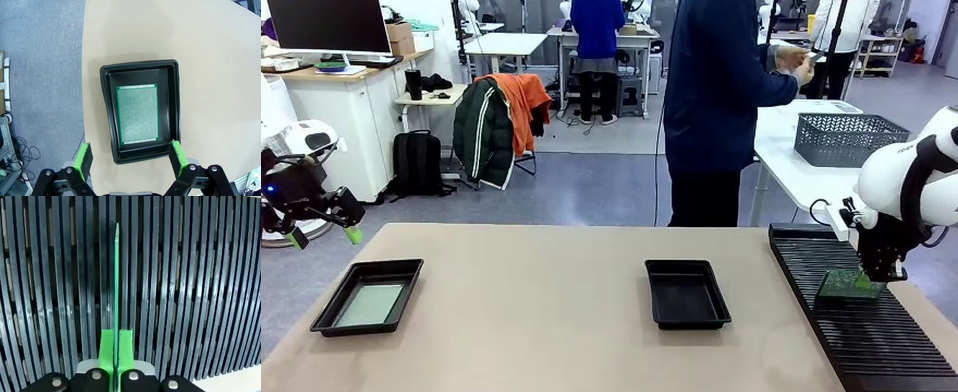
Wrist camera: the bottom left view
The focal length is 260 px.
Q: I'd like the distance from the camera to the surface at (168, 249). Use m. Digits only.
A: 0.188
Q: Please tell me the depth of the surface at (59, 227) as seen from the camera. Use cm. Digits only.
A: 16.3
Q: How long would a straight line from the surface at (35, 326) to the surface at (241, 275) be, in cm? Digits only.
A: 18.0
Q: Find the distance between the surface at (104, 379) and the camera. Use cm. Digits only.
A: 10.3
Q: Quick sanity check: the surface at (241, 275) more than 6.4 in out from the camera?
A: Yes
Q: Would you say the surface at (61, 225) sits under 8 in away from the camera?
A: Yes
